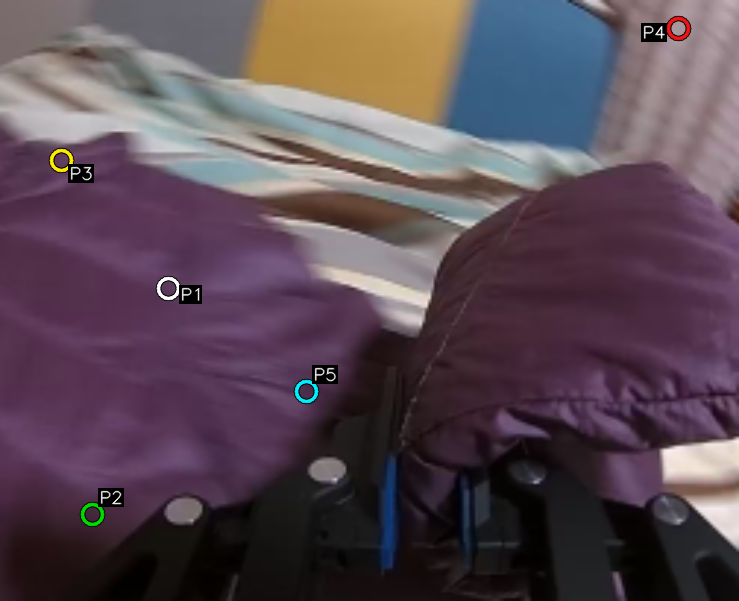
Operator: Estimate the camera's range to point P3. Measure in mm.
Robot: around 286mm
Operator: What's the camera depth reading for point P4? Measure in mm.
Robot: around 815mm
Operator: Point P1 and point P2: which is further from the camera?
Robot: point P1
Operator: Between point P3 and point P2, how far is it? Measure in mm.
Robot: around 272mm
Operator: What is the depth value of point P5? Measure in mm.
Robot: around 208mm
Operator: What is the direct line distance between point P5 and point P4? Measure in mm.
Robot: around 1220mm
